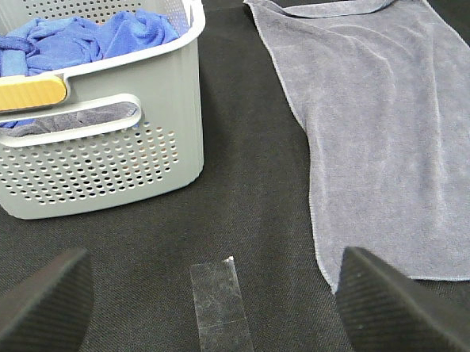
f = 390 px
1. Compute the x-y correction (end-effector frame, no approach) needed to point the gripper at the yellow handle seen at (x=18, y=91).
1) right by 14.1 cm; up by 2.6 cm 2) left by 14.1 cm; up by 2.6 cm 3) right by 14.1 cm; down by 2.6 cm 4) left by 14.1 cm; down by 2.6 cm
2
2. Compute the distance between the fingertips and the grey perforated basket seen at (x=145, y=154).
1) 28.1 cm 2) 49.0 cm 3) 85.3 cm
1
